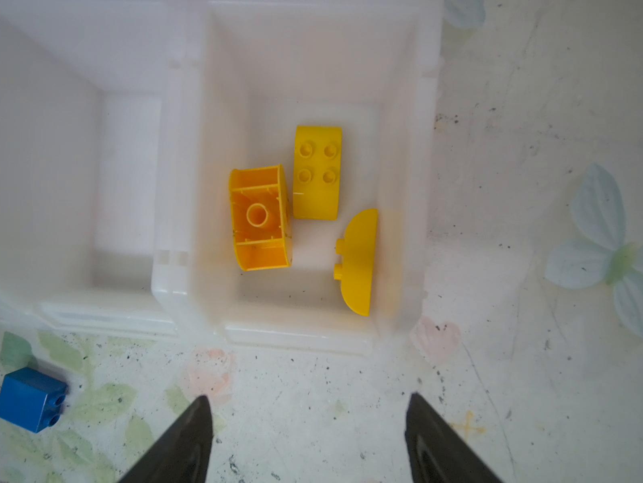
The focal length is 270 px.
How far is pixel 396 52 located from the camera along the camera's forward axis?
0.15 m

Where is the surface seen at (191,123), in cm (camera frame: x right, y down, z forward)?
(-6.8, -5.7, 14.0)

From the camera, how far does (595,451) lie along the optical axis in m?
0.21

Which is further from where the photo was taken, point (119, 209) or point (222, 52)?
point (119, 209)

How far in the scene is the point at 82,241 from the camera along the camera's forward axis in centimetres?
19.4

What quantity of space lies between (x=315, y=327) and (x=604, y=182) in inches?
9.15

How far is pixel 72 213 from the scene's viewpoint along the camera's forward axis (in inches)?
7.23

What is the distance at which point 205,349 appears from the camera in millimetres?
213

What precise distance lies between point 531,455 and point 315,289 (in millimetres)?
202

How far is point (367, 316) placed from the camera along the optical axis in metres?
0.18

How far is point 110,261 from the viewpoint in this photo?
209mm

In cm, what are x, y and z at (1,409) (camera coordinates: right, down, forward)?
(-25.5, 12.5, 19.9)

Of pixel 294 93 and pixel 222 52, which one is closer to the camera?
pixel 222 52

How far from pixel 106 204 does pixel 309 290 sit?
174mm

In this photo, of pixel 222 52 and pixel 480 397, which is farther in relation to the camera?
pixel 480 397

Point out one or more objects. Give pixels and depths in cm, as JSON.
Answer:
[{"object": "containers", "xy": [297, 334], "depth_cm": 16.8}]

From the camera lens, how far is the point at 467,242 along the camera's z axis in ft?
0.68

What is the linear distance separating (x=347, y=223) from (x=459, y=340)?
120 millimetres
